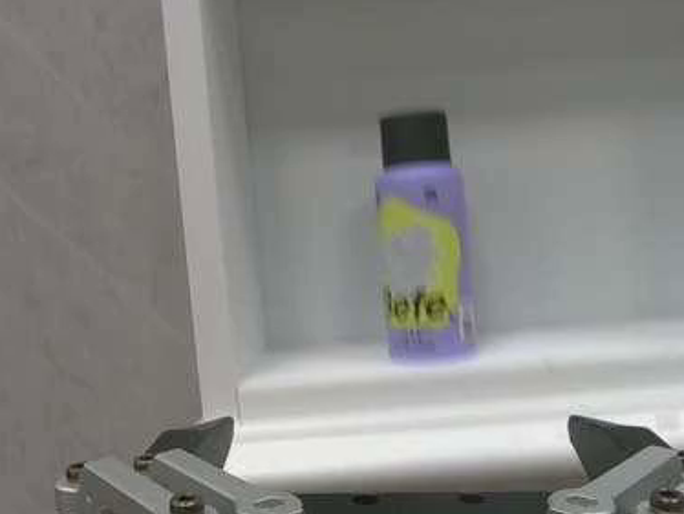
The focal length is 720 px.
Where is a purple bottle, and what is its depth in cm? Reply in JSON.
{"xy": [421, 187], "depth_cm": 33.1}
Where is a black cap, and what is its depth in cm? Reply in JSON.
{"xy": [412, 132], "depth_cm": 33.6}
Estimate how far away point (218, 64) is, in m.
0.329
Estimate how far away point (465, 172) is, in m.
0.393
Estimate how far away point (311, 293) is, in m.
0.398
